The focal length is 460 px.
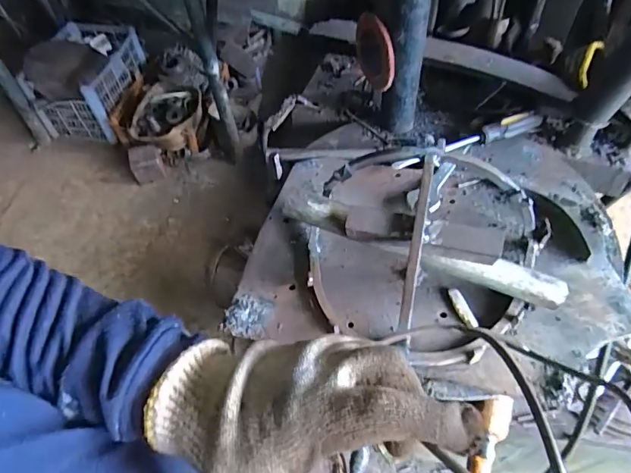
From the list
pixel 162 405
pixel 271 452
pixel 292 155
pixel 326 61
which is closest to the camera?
pixel 271 452

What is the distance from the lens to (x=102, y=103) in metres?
1.790

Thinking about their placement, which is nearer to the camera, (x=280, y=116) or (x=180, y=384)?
(x=180, y=384)

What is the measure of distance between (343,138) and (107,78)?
1.467 meters

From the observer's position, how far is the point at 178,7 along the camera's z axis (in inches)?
79.08

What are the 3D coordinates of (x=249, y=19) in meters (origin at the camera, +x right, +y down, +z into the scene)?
(-0.281, -0.930, 1.989)

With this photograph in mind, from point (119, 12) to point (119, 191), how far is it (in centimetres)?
92.2

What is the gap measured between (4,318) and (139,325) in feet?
0.258

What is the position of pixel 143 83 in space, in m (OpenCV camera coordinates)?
(-0.710, -0.632, 1.920)

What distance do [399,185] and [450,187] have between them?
0.066 metres

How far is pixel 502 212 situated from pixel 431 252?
0.179m

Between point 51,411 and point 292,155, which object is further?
point 292,155

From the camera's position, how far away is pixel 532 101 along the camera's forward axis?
2.266 ft

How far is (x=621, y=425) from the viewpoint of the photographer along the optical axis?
0.715m

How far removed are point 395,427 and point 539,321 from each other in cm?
32.5

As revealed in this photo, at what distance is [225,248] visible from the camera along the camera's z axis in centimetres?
155.5

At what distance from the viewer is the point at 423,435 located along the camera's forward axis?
0.217m

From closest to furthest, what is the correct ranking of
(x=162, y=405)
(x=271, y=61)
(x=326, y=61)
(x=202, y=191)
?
1. (x=162, y=405)
2. (x=326, y=61)
3. (x=202, y=191)
4. (x=271, y=61)

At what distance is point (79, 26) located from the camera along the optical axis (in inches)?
76.44

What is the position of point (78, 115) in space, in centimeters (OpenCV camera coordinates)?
(-90.3, -46.1, 177.0)

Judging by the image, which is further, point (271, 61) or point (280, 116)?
point (271, 61)

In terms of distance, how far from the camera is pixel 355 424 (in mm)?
220

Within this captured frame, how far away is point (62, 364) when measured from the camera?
0.269 m
